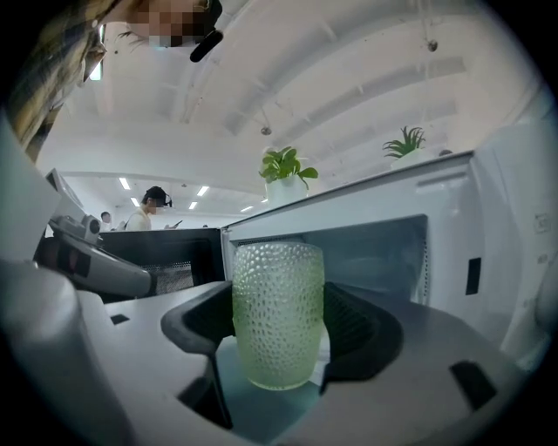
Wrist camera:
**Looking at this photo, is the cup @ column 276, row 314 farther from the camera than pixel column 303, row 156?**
No

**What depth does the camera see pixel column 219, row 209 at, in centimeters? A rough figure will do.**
It's roughly 553 centimeters from the lens.

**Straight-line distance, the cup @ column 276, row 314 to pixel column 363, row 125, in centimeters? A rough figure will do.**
About 424 centimeters apart.

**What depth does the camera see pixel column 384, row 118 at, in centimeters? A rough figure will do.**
The depth is 231 centimeters.

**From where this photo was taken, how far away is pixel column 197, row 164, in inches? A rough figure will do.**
93 inches, roughly.

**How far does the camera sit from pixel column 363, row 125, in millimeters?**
Roughly 2665 millimeters.

